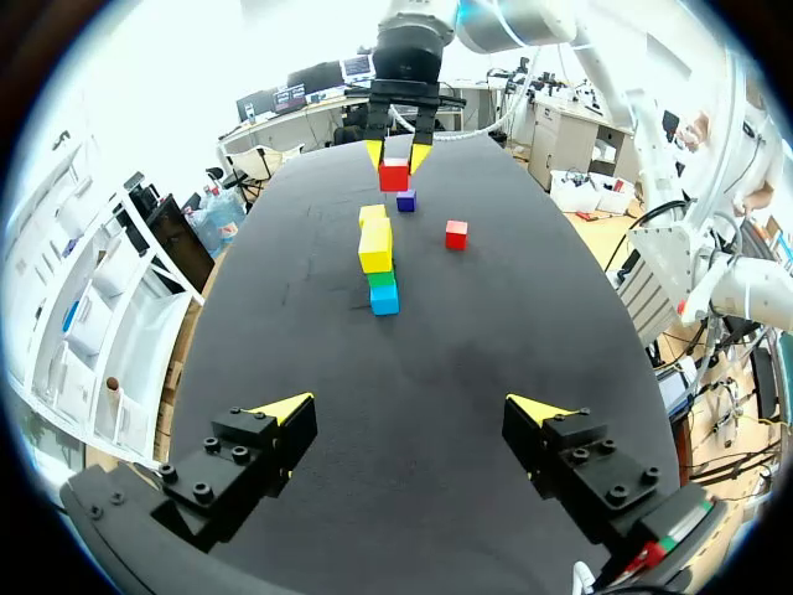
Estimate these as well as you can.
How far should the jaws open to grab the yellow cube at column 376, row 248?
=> ~3.4 cm
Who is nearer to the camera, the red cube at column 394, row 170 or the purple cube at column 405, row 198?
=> the red cube
